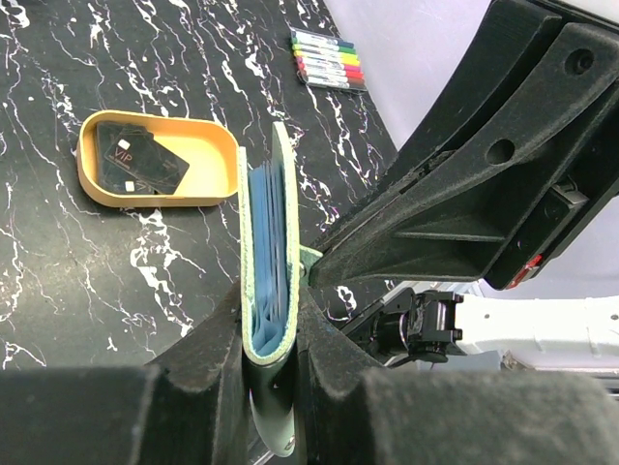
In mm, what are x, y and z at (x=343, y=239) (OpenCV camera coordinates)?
(12, 3, 158)

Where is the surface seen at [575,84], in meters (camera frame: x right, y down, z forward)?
(0.078, -0.043, 0.128)

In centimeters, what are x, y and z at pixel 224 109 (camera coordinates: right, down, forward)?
(-12.1, -17.4, 59.0)

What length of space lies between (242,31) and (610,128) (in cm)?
61.0

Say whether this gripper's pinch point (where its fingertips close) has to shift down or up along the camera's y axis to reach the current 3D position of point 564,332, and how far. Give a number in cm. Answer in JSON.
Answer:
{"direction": "down", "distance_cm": 9.0}

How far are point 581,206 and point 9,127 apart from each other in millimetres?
498

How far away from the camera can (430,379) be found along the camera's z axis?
0.110ft

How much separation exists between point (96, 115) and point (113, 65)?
0.11 metres

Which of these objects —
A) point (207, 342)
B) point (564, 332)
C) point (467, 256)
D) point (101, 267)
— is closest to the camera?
point (207, 342)

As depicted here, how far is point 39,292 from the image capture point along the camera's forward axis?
39.4cm

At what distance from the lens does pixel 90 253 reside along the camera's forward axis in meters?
0.43

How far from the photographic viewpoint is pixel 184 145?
20.52 inches

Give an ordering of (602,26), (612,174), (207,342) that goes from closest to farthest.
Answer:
1. (207,342)
2. (602,26)
3. (612,174)

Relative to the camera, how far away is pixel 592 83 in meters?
0.12

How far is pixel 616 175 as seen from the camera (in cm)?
15.3

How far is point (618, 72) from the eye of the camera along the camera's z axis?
123 millimetres

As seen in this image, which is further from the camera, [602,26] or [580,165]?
[580,165]

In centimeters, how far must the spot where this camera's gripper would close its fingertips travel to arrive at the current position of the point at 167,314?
35.7

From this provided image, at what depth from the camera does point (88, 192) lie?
0.43 metres

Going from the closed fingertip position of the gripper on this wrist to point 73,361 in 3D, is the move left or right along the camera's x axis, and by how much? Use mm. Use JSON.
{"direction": "left", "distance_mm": 221}

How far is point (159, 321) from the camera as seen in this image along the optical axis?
457 mm

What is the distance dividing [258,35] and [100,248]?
43.2cm

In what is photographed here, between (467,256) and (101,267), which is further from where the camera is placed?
(101,267)

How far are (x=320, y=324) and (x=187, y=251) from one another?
0.43 m

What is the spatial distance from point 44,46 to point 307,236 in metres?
0.41

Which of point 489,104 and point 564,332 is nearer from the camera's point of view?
point 489,104

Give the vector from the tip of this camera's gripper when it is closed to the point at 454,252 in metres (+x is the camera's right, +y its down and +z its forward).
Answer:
(0.074, -0.011, 0.031)
